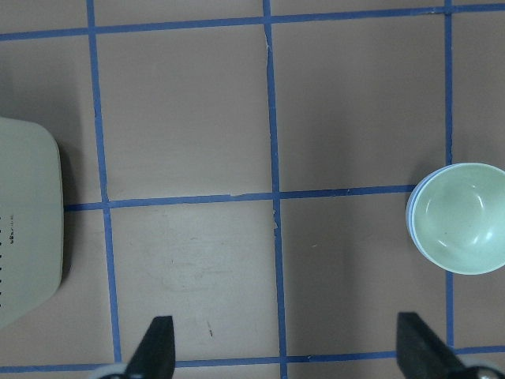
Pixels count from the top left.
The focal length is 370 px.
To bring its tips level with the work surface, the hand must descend 35.0 cm.
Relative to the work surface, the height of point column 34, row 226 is 7.7 cm.
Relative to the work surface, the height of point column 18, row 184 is 9.8 cm.
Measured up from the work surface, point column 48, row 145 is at 3.6 cm.
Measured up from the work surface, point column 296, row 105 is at 0.0 cm.
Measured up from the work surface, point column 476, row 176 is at 3.3 cm.
